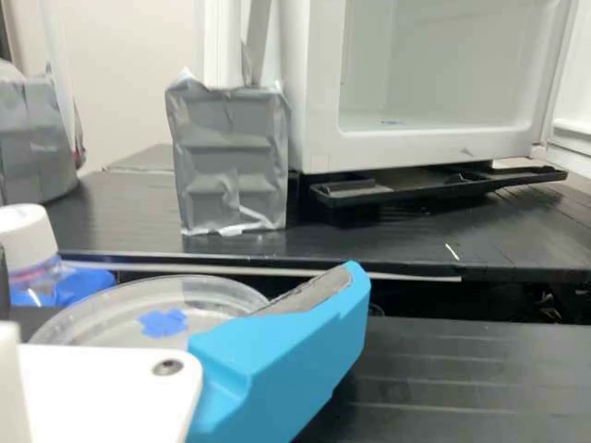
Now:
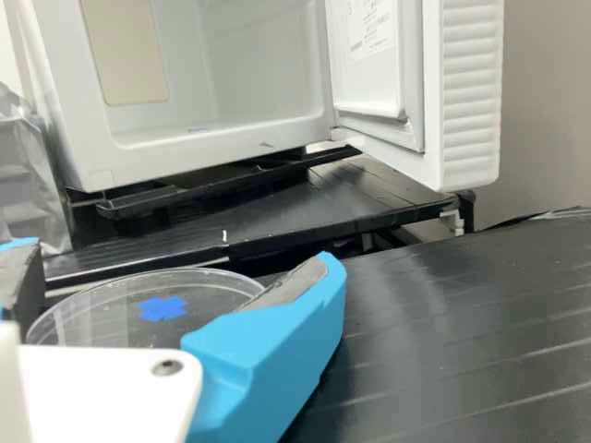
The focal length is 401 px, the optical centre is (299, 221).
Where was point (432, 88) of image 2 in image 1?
out of view
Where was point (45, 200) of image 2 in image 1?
[276, 176]
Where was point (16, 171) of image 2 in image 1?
[260, 142]
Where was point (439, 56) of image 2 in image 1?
out of view
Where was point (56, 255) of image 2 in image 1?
[271, 230]
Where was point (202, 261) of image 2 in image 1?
[432, 274]
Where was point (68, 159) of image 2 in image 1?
[293, 137]
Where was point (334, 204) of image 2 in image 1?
[577, 241]
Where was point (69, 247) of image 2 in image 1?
[283, 225]
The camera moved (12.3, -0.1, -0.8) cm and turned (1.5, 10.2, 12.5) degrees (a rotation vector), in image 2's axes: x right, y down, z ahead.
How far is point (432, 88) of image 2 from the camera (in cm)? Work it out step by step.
Match in image 1: out of view, so can't triangulate
Depth by eye ≈ 23.5 cm
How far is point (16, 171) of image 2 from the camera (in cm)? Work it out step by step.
Match in image 1: (260, 142)
Lens distortion: small
Corrected for the turn = (260, 142) rotated by (-1.5, -10.2, -12.5) degrees = (171, 169)
Disparity in x = 171 - 16 = 155 px
Pixels from centre = 171 - 299 = -128 px
Depth = (focal length × move right - pixels from centre × move ahead) / disparity = (401 × 12.3 - (-128) × (-0.8)) / 155 = (4932.3 - 102.4) / 155 = 4829.9 / 155 = 31.2 cm
